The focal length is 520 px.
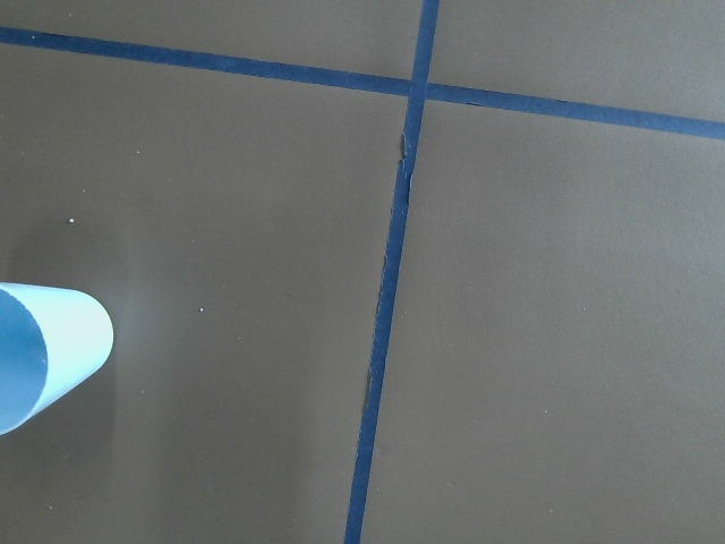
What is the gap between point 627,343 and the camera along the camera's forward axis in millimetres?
328

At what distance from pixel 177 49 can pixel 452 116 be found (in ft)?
0.582

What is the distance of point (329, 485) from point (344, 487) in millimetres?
10

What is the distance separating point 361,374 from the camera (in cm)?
33.2

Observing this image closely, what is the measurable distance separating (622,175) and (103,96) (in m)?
0.329

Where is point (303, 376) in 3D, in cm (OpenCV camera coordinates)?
(-3.9, 6.8, 33.3)

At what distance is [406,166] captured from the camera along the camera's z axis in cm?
32.7

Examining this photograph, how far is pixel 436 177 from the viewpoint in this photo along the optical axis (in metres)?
0.327

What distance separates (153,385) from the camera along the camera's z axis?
0.335 m

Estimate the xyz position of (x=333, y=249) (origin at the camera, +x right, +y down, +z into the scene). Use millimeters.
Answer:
(-19, -13, 330)

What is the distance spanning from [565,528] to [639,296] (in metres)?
0.154

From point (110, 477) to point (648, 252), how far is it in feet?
1.216

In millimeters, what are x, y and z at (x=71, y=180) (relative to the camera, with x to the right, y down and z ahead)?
(-185, -57, 332)

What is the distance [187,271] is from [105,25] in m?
0.163

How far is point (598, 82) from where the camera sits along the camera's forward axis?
32.3 centimetres

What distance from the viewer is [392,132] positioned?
12.87 inches

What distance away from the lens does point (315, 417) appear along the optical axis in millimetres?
334

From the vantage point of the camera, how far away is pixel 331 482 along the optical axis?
0.335 metres
